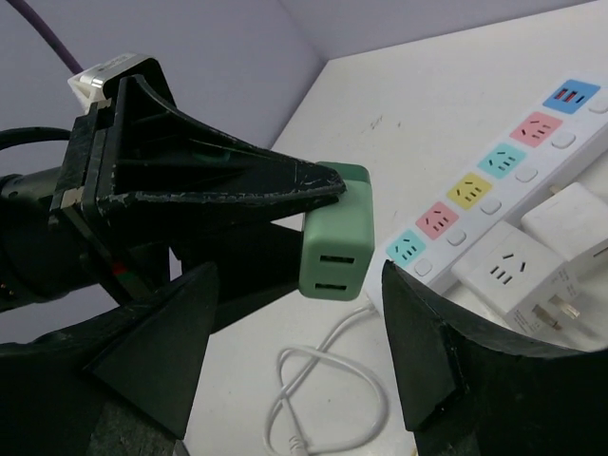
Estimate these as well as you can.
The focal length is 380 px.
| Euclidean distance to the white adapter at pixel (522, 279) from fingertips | 19.4 cm |
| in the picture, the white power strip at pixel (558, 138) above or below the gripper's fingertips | above |
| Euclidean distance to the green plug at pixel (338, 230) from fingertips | 2.6 cm |
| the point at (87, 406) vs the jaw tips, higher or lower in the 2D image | lower |
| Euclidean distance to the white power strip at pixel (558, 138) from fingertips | 30.9 cm |
